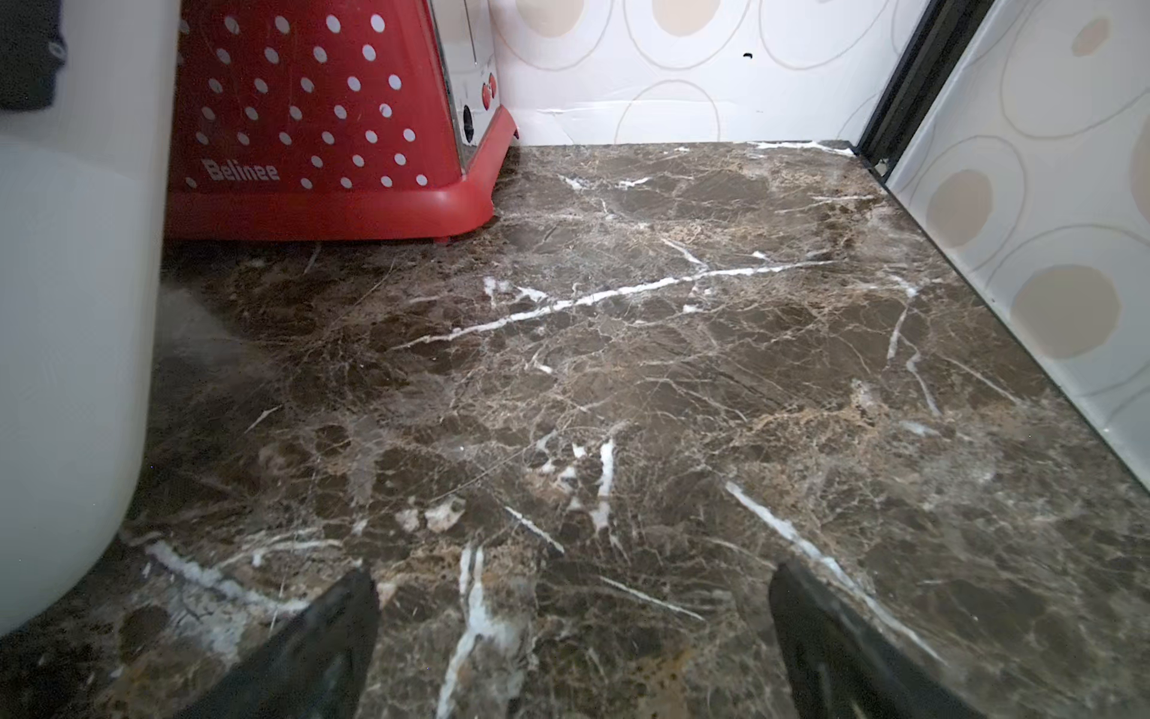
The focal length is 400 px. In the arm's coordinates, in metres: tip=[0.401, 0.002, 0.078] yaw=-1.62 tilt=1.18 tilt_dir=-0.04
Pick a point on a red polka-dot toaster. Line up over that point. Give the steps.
Red polka-dot toaster: at (345, 128)
Going straight down, the gripper lands at: (578, 637)
Error right in the picture ≈ -0.131 m
Error up in the picture ≈ 0.211 m
Picture right, in the arm's axes = (cos(yaw), sin(yaw)) = (cos(-1.62), sin(-1.62)) = (-0.049, -0.999)
Picture up, in the arm's axes = (-sin(yaw), cos(yaw)) = (0.999, -0.049)
Move = error right · picture right + error up · picture up = -0.131 · (-0.049, -0.999) + 0.211 · (0.999, -0.049) = (0.217, 0.121) m
Target = tip + move = (0.401, 0.002) + (0.217, 0.121) = (0.618, 0.123) m
Length of the move = √(0.217² + 0.121²) = 0.248 m
Already lined up (within 0.02 m)? 0.248 ≥ 0.02, so no
